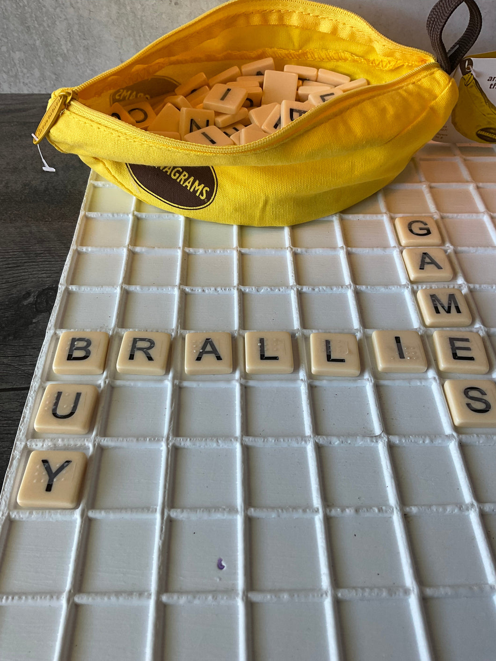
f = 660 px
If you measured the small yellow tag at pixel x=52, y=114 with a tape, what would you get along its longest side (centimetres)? 3.2 cm.
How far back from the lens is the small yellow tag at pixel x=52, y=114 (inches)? 12.9 in.
